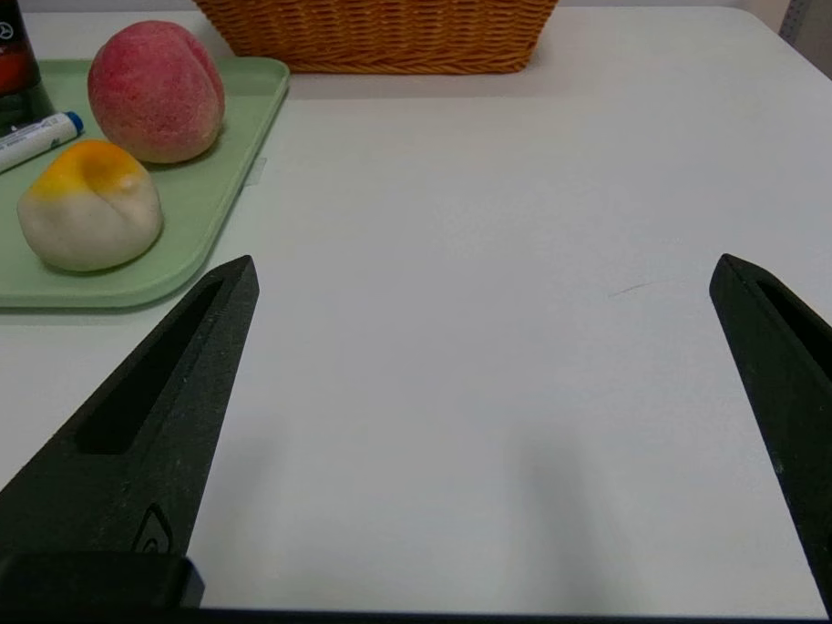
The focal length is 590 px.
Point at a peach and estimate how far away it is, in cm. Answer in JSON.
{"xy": [153, 80], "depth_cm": 31.0}
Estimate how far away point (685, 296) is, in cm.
26.5
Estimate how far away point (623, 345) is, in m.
0.244
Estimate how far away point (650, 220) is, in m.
0.308
